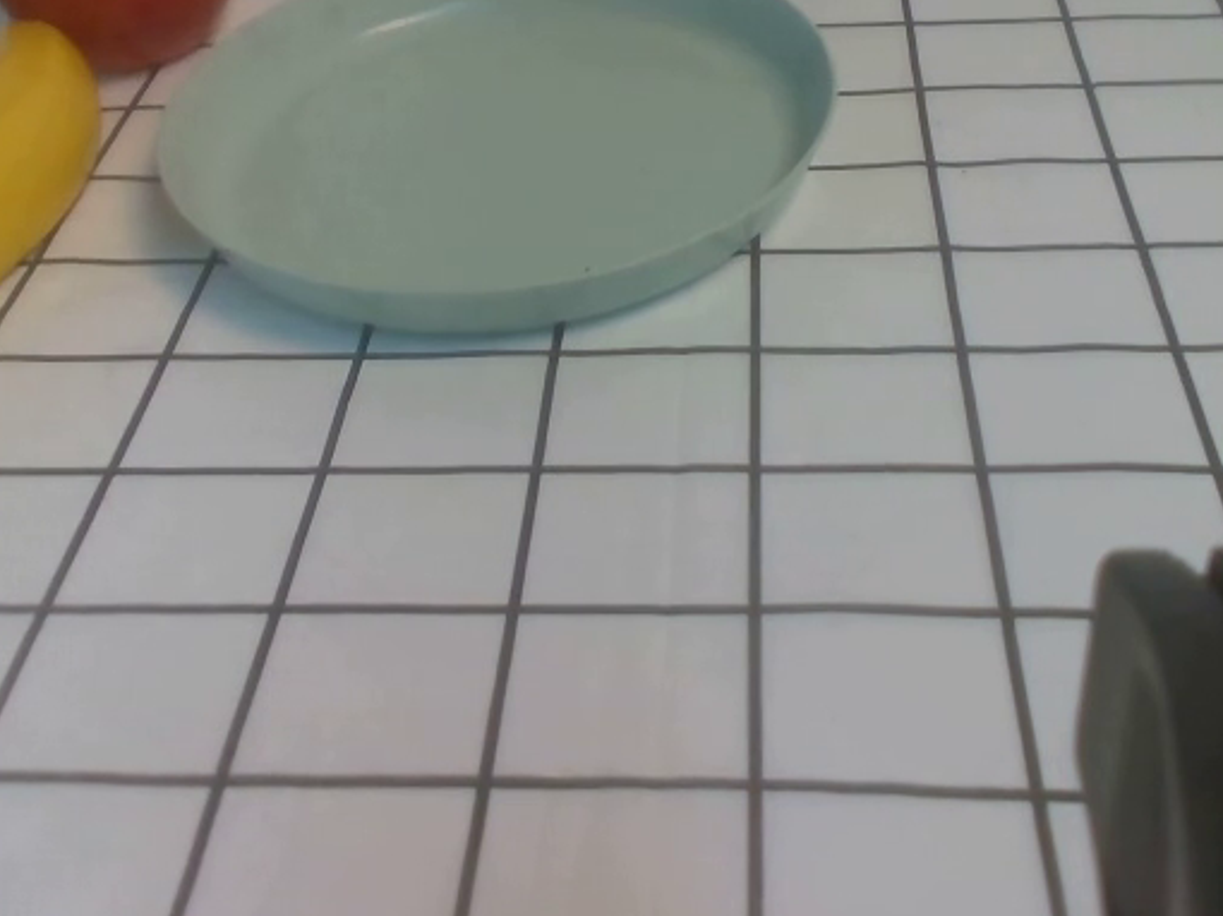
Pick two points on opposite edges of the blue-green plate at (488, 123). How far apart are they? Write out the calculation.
Real size ≈ 18.2 cm
Edge pixels: (166, 189), (834, 87)
Size in pixels = sqrt((834 - 166)^2 + (189 - 87)^2) = 676 px
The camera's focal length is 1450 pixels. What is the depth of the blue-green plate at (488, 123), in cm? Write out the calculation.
Depth = focal length * real size / size in pixels = 1450 * 18.2 / 676 = 39.0 cm
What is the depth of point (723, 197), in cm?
38.7
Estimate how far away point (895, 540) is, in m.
0.297
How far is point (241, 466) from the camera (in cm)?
32.5
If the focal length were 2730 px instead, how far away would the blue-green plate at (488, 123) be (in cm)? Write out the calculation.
Depth = focal length * real size / size in pixels = 2730 * 18.2 / 676 = 73.5 cm
